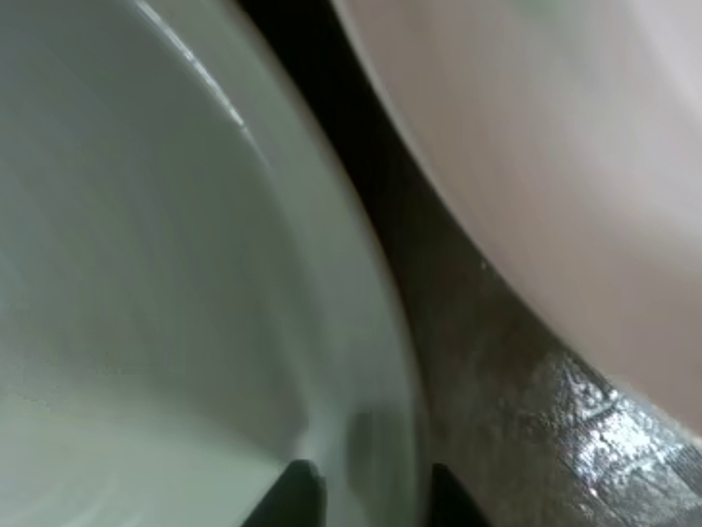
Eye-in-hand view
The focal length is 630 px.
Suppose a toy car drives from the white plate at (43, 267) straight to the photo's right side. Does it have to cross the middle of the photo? Yes
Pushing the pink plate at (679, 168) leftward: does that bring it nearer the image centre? Yes
